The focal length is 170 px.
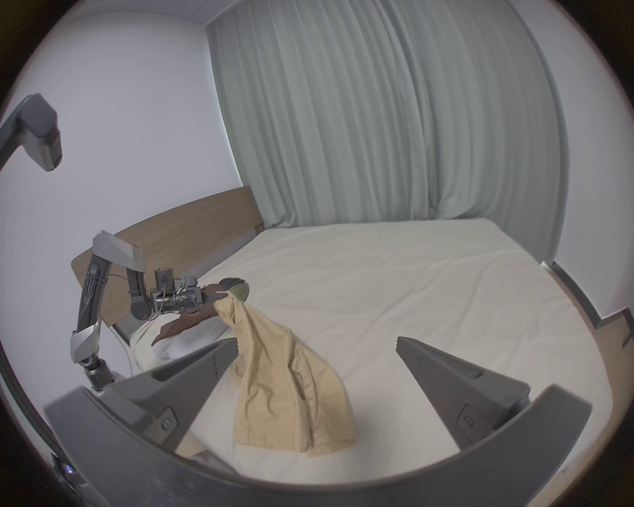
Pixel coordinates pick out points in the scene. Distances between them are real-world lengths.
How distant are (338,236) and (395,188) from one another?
1.857 feet

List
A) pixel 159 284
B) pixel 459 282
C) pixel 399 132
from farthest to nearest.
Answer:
pixel 399 132
pixel 459 282
pixel 159 284

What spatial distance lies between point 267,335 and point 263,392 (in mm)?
150

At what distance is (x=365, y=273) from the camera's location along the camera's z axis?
72.1 cm

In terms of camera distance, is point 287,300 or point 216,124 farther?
point 216,124

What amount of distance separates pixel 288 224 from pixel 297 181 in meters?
0.42

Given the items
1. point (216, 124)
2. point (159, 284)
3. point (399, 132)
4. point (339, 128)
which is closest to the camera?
point (159, 284)

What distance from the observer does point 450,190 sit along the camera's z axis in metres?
0.97

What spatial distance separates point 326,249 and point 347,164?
67.5 cm

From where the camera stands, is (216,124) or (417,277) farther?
(216,124)

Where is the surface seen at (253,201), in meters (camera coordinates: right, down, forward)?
(-0.616, -0.509, 1.562)

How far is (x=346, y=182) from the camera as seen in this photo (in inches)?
48.72

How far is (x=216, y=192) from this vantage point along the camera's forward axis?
128.0 centimetres

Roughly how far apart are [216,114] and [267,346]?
74.41 inches

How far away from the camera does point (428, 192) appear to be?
1046 mm

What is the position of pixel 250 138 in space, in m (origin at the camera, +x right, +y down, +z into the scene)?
(-0.586, -1.017, 1.273)

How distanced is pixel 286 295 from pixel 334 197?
957 millimetres

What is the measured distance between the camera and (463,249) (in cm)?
68.9

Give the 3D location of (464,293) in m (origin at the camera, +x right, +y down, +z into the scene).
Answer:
(0.509, 0.136, 0.469)

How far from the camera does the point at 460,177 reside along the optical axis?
2.898 feet

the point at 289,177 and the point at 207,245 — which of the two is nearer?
the point at 207,245

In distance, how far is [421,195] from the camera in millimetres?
1058

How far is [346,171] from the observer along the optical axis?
3.932ft
